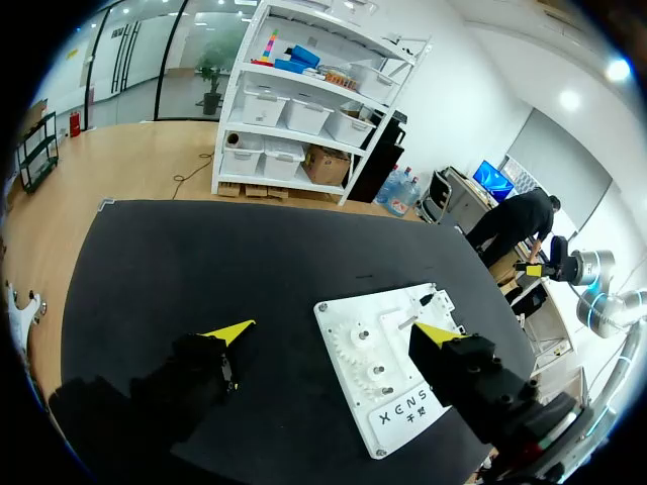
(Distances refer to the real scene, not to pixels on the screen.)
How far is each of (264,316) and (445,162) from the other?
302.9 cm

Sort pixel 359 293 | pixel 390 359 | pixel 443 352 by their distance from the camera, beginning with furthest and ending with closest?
pixel 359 293
pixel 390 359
pixel 443 352

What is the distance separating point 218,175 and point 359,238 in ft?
4.00

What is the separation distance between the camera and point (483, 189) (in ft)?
8.80

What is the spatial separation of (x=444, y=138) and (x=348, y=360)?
281.0cm

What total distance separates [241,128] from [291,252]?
110.1 cm

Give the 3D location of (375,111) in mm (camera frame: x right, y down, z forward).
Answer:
(316, -1015, 1344)

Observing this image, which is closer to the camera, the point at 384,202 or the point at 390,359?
the point at 390,359

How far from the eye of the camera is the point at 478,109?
6.192ft

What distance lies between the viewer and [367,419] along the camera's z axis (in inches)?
7.97

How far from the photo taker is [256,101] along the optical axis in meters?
0.96

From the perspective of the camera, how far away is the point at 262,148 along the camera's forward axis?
1271 millimetres

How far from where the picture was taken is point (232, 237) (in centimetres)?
31.9

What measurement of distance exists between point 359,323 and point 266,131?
1233mm

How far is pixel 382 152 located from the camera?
1581mm

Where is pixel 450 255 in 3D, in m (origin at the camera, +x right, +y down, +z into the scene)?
(0.387, 0.027, 0.630)

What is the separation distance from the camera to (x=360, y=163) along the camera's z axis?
1544 mm

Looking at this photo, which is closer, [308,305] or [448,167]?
[308,305]

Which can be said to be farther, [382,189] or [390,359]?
[382,189]

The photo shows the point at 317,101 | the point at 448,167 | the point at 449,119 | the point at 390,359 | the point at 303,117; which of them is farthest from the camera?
the point at 448,167

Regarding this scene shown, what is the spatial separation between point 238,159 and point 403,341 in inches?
54.15

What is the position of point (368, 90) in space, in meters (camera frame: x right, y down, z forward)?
(0.235, -1.049, 1.131)

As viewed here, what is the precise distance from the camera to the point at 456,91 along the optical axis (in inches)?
65.67
